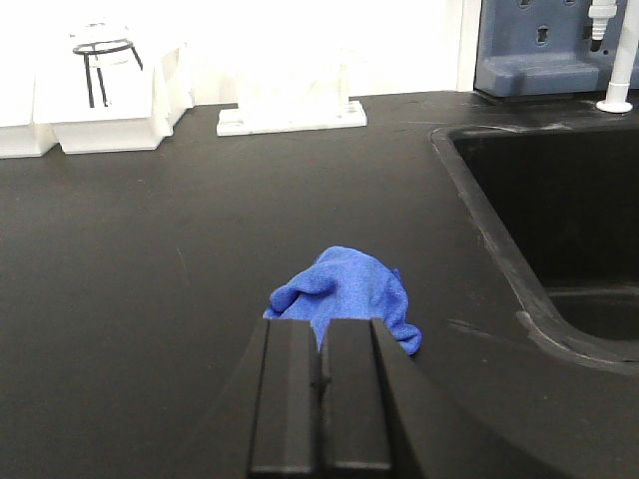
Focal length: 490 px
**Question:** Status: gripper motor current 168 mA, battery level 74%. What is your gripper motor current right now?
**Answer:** My gripper motor current is 168 mA.

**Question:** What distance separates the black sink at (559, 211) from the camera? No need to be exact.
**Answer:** About 29 in.

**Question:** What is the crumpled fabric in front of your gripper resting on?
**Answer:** It is resting on the dark countertop.

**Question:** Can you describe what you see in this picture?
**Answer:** I see a crumpled blue cloth on a dark countertop in front of my black gripper, with a black sink to the right and white objects along the back.

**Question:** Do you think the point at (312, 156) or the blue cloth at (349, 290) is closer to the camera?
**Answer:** The blue cloth at (349, 290).

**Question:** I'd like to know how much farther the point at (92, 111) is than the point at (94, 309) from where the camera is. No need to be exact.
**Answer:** About 10 in.

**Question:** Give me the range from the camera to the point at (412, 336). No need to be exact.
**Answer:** About 13 in.

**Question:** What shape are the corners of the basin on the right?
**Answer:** The corners of the basin are rounded.

